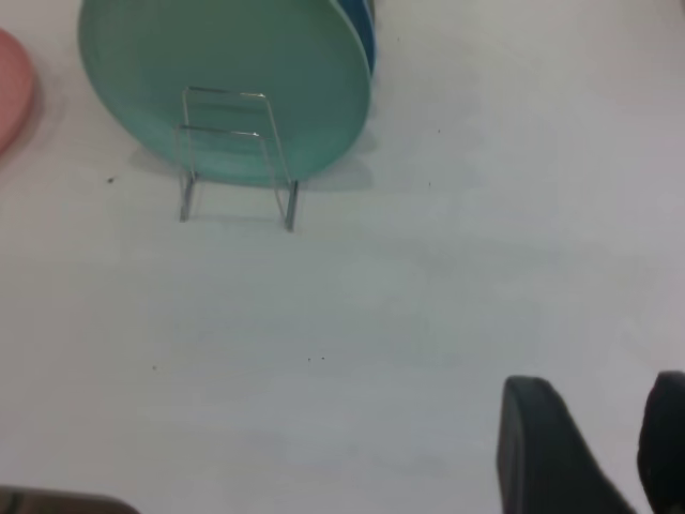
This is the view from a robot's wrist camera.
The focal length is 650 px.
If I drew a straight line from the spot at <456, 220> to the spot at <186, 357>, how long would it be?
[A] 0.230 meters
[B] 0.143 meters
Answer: [A]
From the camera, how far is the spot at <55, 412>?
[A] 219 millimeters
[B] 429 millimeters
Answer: [B]
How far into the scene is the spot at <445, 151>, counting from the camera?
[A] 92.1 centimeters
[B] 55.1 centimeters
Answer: [B]
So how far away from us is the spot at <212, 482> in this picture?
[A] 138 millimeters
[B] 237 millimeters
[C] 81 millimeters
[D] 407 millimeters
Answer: [D]
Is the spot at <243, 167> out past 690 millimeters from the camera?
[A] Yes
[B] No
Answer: [B]
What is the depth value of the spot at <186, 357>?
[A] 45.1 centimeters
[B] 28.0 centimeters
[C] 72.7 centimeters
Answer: [A]
